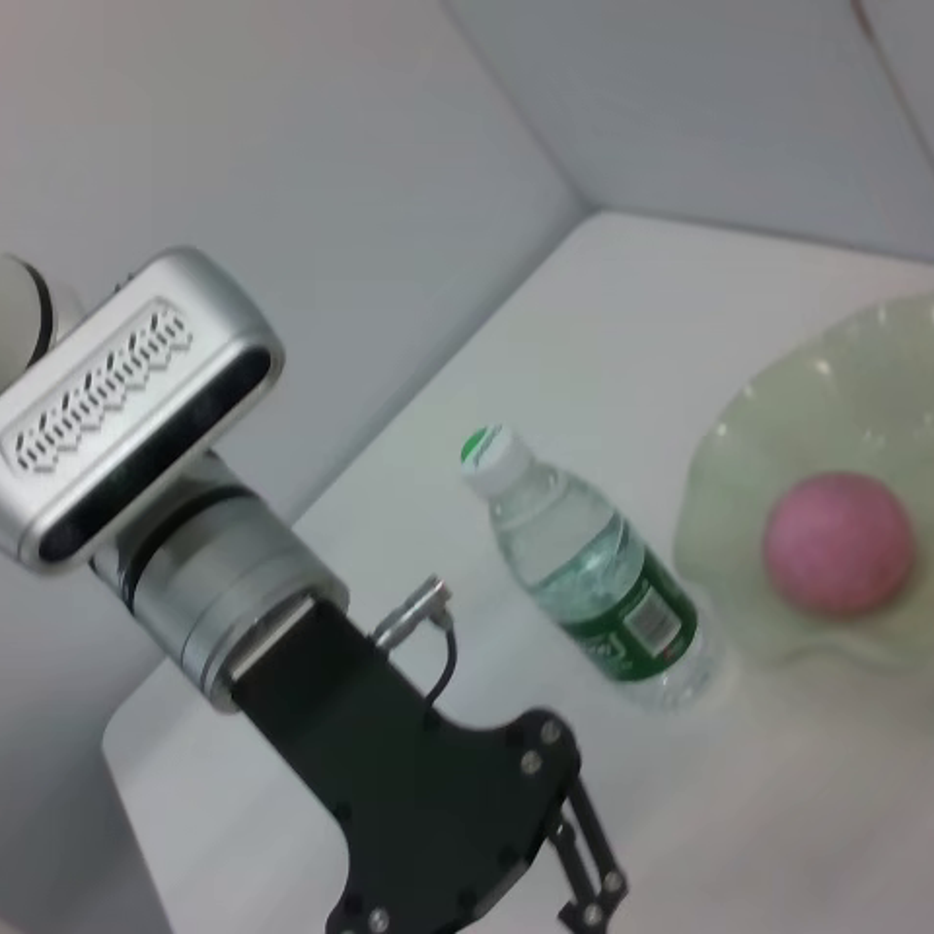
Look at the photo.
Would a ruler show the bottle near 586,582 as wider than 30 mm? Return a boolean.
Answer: True
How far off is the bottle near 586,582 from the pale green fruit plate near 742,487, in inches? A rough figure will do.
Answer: I'd say 5 in.
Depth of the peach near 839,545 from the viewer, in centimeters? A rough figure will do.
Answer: Approximately 53 cm.
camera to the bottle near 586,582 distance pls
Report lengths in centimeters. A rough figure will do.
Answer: It's about 55 cm away.
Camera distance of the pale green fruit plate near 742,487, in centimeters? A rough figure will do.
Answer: The camera is 61 cm from the pale green fruit plate near 742,487.
